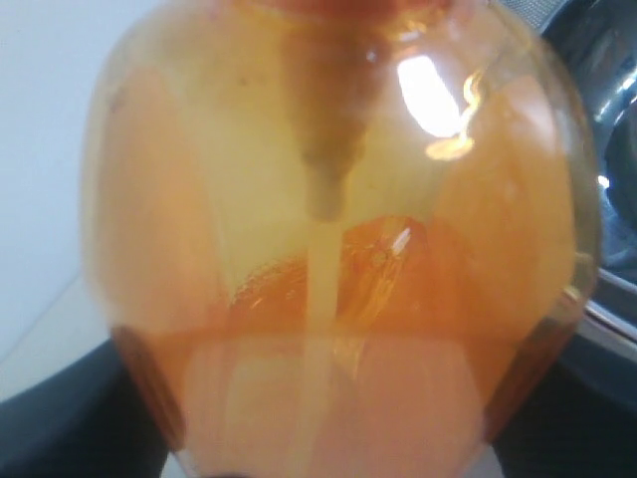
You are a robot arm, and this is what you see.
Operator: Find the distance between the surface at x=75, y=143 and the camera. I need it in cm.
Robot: It's 39.3 centimeters away.
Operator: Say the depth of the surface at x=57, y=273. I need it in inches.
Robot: About 18.2 inches from the camera.
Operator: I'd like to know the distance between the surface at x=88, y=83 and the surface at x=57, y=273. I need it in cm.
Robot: About 19.3 centimeters apart.
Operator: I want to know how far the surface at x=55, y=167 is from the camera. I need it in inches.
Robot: Approximately 15.7 inches.
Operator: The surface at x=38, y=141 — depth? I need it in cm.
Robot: The surface at x=38, y=141 sits about 38.0 centimeters away.
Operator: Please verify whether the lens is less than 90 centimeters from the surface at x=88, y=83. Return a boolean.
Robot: true
